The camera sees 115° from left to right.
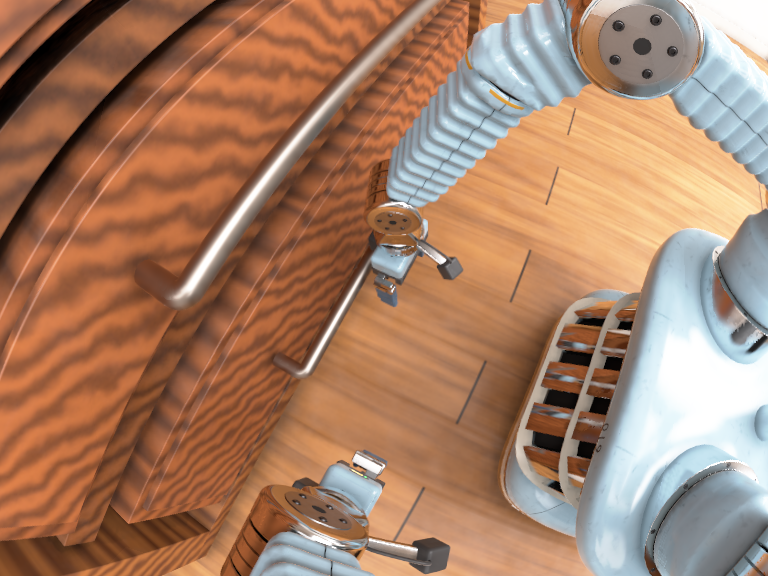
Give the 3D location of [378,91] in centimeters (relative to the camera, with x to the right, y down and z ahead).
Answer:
(-0.9, -32.8, 58.3)

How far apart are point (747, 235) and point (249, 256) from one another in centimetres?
63.8

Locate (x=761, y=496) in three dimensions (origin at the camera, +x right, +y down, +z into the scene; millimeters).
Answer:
(334, 185, 182)

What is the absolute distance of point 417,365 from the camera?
75.5 centimetres

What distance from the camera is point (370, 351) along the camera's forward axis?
77.4 cm

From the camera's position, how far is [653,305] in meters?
0.392

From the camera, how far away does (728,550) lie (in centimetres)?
17.5

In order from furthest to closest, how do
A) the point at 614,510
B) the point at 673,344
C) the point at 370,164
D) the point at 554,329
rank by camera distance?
the point at 554,329 → the point at 370,164 → the point at 673,344 → the point at 614,510

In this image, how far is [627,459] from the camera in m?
0.325

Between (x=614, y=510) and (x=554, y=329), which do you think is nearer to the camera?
(x=614, y=510)

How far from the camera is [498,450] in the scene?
26.62 inches

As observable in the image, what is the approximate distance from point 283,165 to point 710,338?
1.699 ft

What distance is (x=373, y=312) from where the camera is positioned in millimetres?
804

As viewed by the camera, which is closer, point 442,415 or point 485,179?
point 442,415

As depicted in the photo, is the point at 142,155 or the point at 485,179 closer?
the point at 142,155

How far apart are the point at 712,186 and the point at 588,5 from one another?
1.155 metres

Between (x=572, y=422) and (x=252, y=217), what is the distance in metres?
0.482

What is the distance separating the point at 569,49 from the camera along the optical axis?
0.205 metres

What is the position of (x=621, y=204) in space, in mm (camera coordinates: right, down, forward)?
(622, -219, 855)

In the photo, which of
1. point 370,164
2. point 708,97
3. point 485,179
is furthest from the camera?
point 485,179

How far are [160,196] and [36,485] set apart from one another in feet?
0.924

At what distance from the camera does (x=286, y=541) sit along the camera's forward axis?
14.7 cm

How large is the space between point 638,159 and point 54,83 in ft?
4.080
